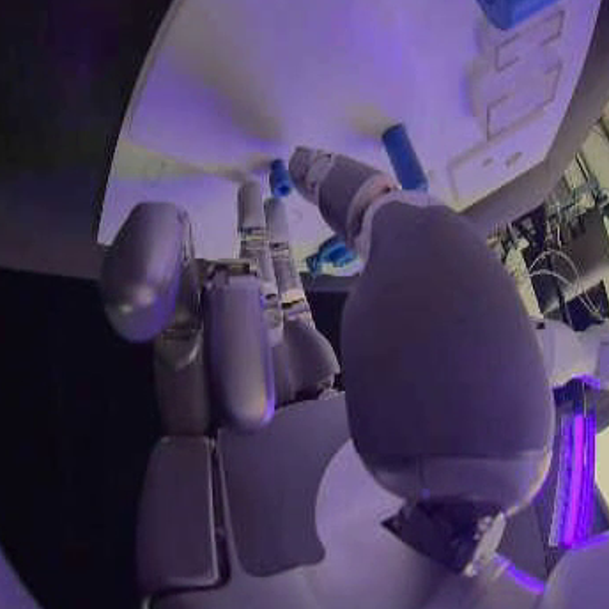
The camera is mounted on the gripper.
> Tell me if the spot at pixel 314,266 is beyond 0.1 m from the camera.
yes
